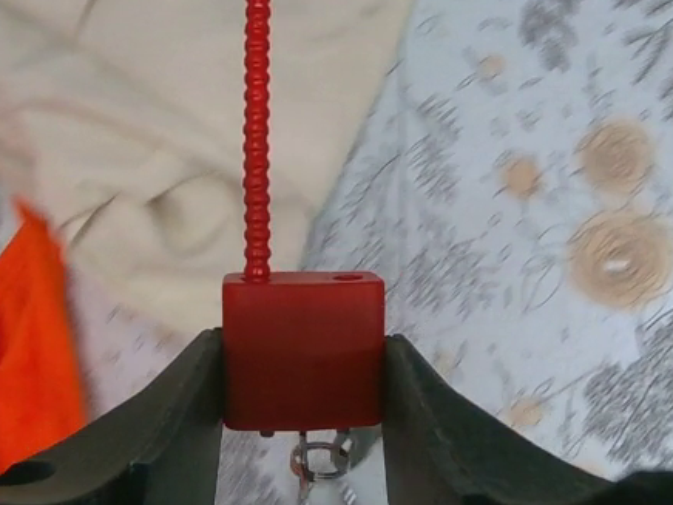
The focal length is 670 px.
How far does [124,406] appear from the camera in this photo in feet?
0.318

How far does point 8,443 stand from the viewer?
359mm

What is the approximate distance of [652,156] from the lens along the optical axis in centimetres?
27.2

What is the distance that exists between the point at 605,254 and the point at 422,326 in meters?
0.085

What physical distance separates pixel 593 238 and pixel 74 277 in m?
0.265

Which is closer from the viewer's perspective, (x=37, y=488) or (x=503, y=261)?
(x=37, y=488)

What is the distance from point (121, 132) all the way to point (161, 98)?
0.072ft

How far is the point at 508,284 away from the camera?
293 mm

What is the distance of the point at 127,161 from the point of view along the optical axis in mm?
262

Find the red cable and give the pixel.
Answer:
(255, 82)

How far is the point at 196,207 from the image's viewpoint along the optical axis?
275 mm

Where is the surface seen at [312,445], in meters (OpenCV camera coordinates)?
(-0.012, 0.092, 0.314)

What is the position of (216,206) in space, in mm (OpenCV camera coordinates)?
(-50, -19, 276)

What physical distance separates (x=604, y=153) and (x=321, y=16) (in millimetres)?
129

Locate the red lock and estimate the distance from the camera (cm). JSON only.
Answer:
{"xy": [304, 337], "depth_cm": 13.0}

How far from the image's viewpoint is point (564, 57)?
27.8 centimetres

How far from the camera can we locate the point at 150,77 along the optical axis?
0.256 m

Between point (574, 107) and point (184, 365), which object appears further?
point (574, 107)

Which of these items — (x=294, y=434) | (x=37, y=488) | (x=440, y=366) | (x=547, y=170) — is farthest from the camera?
(x=294, y=434)
